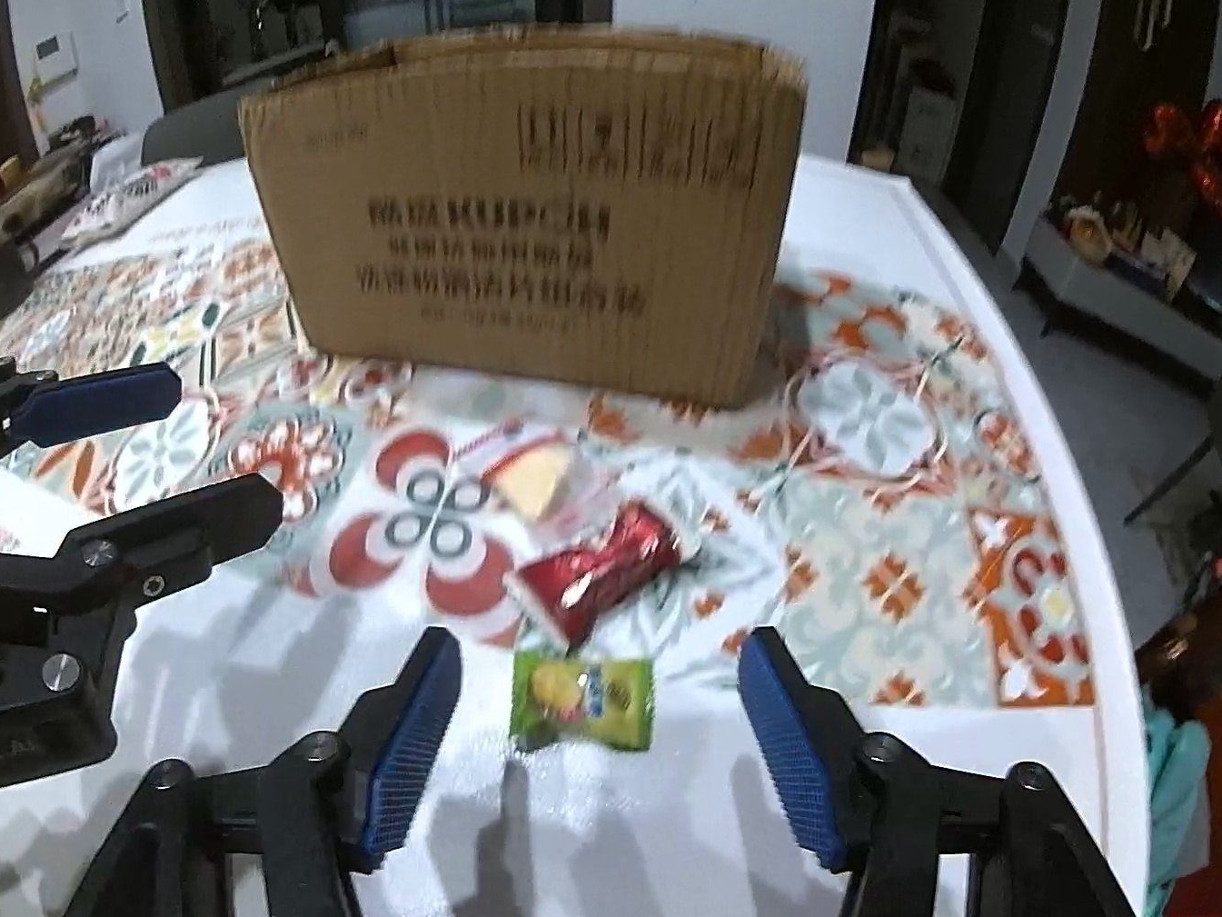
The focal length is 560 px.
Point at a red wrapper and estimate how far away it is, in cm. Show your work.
Pixel: (606, 569)
Endpoints: (541, 615), (661, 516)
Size in the image = √((661 - 541)² + (615 - 516)²) = 156 px
Physical size ≈ 5.3 cm
Depth = focal length · physical size / size in the image = 560 · 5.3 / 156 = 19.0 cm
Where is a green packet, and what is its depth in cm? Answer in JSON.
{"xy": [583, 701], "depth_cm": 16.0}
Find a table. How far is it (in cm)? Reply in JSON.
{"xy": [910, 196], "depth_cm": 47.7}
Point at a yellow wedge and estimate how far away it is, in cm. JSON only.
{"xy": [542, 483], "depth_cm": 21.5}
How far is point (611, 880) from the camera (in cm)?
13.6
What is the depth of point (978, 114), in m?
2.02
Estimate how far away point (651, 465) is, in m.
0.23
